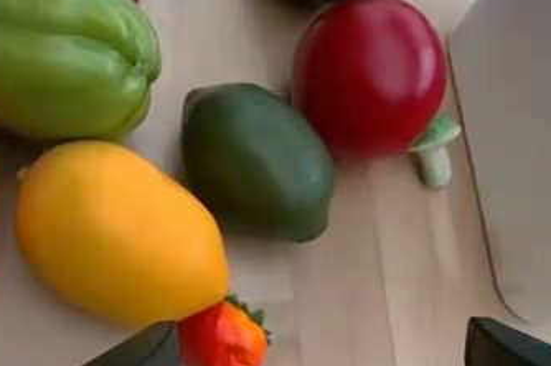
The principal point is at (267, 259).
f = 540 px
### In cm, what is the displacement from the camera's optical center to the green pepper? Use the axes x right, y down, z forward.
(-7.5, -6.7, 15.9)

